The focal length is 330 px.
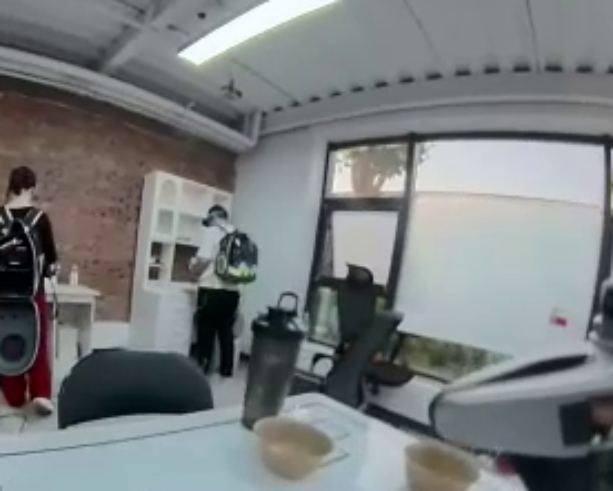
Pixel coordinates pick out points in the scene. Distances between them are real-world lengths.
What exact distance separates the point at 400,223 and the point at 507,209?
0.96m

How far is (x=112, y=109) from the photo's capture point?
2.95 metres

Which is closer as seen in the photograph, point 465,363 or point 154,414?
point 154,414

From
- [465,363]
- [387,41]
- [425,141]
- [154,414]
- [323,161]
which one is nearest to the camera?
[154,414]

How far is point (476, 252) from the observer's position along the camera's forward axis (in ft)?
9.95

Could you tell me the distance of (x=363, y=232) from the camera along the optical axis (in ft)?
11.96

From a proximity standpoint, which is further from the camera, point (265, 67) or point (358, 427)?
point (265, 67)

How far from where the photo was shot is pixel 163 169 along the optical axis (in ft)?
11.23

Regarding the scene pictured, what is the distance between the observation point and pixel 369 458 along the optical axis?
0.48 m

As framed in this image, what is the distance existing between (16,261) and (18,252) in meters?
0.05

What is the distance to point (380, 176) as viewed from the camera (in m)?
3.62

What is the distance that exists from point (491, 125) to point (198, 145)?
2.97m

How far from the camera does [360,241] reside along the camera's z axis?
3639 mm

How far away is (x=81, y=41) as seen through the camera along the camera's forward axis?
2424mm

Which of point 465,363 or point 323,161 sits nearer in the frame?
point 465,363

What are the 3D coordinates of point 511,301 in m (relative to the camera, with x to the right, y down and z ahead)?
(1.755, 0.390, 2.790)

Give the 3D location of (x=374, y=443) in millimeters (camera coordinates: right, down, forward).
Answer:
(138, 341, 545)

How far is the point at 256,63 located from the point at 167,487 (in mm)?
3367

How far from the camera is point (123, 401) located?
677 mm

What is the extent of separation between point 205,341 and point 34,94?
8.875 ft

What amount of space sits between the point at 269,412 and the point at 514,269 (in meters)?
2.96

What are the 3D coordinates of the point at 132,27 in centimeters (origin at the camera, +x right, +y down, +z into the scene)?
(-123.0, -180.9, 231.1)

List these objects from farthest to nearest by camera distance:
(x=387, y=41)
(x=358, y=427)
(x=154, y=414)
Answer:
(x=387, y=41), (x=154, y=414), (x=358, y=427)
